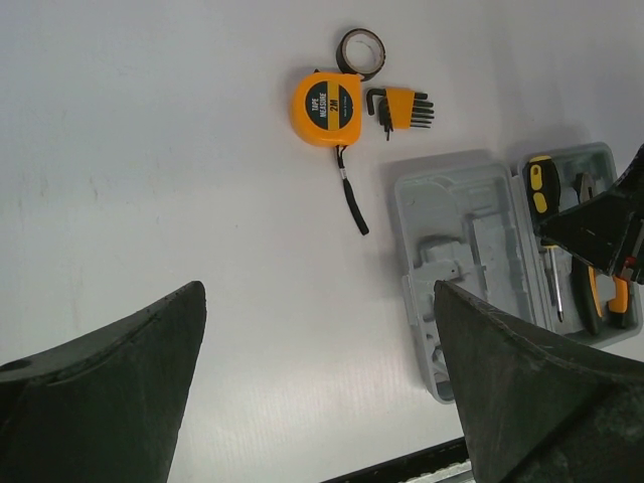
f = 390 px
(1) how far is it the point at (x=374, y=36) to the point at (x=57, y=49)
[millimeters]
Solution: Approximately 250 millimetres.
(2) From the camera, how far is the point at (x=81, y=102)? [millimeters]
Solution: Approximately 288 millimetres.
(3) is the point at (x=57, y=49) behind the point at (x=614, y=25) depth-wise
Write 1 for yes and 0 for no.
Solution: 0
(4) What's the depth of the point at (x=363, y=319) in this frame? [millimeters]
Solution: Approximately 343 millimetres.
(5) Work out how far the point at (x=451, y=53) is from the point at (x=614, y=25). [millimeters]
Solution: Approximately 214 millimetres.
